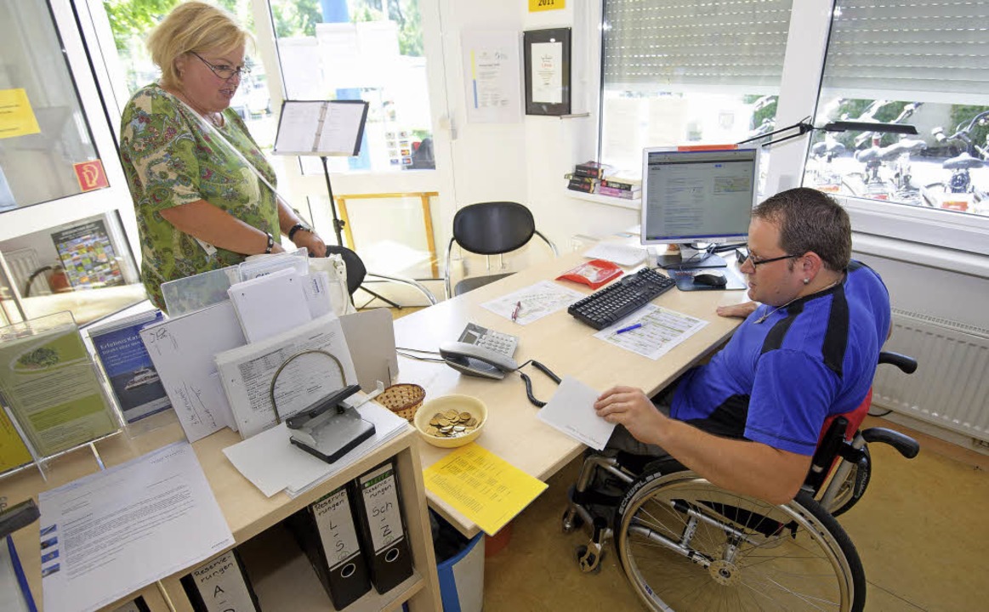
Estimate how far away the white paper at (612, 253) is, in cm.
225.0
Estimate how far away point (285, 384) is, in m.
0.972
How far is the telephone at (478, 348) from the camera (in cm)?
140.6
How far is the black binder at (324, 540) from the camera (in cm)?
104.6
